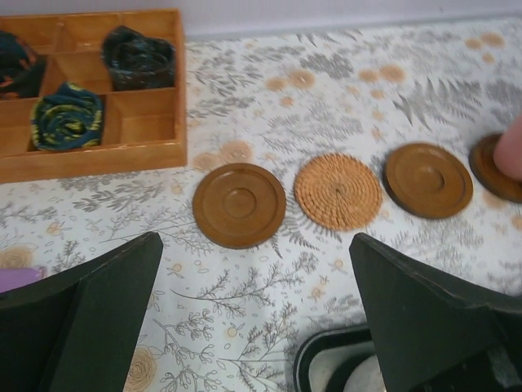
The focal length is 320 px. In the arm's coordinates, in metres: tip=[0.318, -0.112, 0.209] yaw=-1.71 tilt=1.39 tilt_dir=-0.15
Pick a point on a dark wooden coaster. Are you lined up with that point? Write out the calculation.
Dark wooden coaster: pixel (240, 200)
Where the gripper would land if lowered vertically: (247, 315)
Gap right in the picture ≈ -0.012 m
Gap up in the picture ≈ 0.129 m
Picture right, in the arm's axes = (cos(yaw), sin(yaw)) = (cos(-1.71), sin(-1.71)) = (-0.139, -0.990)
Picture up, in the arm's axes = (-sin(yaw), cos(yaw)) = (0.990, -0.139)
Move = gap right × picture right + gap up × picture up = -0.012 × (-0.139, -0.990) + 0.129 × (0.990, -0.139) = (0.129, -0.006) m
Target = tip + move = (0.318, -0.112) + (0.129, -0.006) = (0.447, -0.118) m
Distance to move = √(0.129² + (-0.006)²) = 0.129 m
Lined up (within 0.02 m)? 0.129 ≥ 0.02, so no
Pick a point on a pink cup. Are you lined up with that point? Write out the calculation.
Pink cup: pixel (508, 149)
Where the gripper would land if lowered vertically: (247, 315)
Gap right in the picture ≈ 0.310 m
Gap up in the picture ≈ 0.184 m
Picture right, in the arm's axes = (cos(yaw), sin(yaw)) = (cos(-1.71), sin(-1.71)) = (-0.139, -0.990)
Picture up, in the arm's axes = (-sin(yaw), cos(yaw)) = (0.990, -0.139)
Move = gap right × picture right + gap up × picture up = 0.310 × (-0.139, -0.990) + 0.184 × (0.990, -0.139) = (0.139, -0.332) m
Target = tip + move = (0.318, -0.112) + (0.139, -0.332) = (0.457, -0.444) m
Distance to move = √(0.139² + (-0.332)²) = 0.360 m
Lined up (within 0.02 m)? 0.360 ≥ 0.02, so no
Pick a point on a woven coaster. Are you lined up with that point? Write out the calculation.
Woven coaster: pixel (338, 191)
Where the gripper would land if lowered vertically: (247, 315)
Gap right in the picture ≈ 0.106 m
Gap up in the picture ≈ 0.144 m
Picture right, in the arm's axes = (cos(yaw), sin(yaw)) = (cos(-1.71), sin(-1.71)) = (-0.139, -0.990)
Picture up, in the arm's axes = (-sin(yaw), cos(yaw)) = (0.990, -0.139)
Move = gap right × picture right + gap up × picture up = 0.106 × (-0.139, -0.990) + 0.144 × (0.990, -0.139) = (0.128, -0.125) m
Target = tip + move = (0.318, -0.112) + (0.128, -0.125) = (0.446, -0.237) m
Distance to move = √(0.128² + (-0.125)²) = 0.179 m
Lined up (within 0.02 m)? 0.179 ≥ 0.02, so no
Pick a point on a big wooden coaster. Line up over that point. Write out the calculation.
Big wooden coaster: pixel (499, 184)
Where the gripper would land if lowered vertically: (247, 315)
Gap right in the picture ≈ 0.311 m
Gap up in the picture ≈ 0.156 m
Picture right, in the arm's axes = (cos(yaw), sin(yaw)) = (cos(-1.71), sin(-1.71)) = (-0.139, -0.990)
Picture up, in the arm's axes = (-sin(yaw), cos(yaw)) = (0.990, -0.139)
Move = gap right × picture right + gap up × picture up = 0.311 × (-0.139, -0.990) + 0.156 × (0.990, -0.139) = (0.111, -0.330) m
Target = tip + move = (0.318, -0.112) + (0.111, -0.330) = (0.429, -0.442) m
Distance to move = √(0.111² + (-0.330)²) = 0.348 m
Lined up before moving (within 0.02 m)? 0.348 ≥ 0.02, so no
